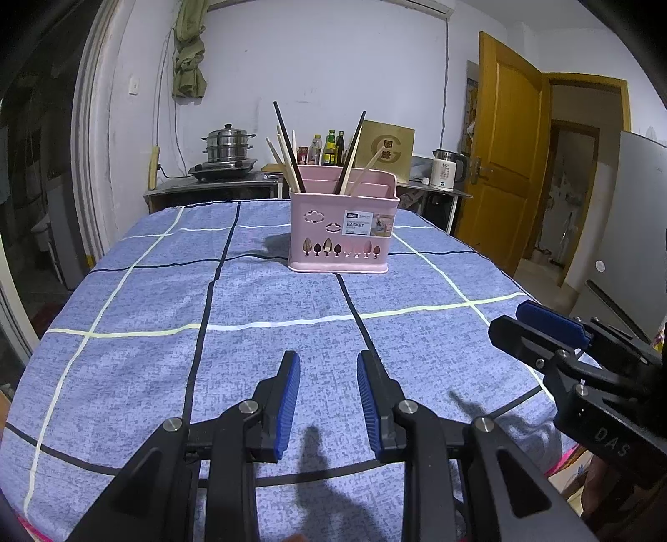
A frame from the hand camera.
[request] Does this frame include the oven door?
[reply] no
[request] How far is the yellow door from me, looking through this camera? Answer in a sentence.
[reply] In this image, the depth of the yellow door is roughly 122.4 cm.
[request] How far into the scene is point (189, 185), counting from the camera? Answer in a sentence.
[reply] The z-distance from the camera to point (189, 185) is 107.2 cm.
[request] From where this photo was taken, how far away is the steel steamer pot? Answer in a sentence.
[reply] Looking through the camera, the steel steamer pot is about 112.2 cm away.
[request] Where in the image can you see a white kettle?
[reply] (446, 169)
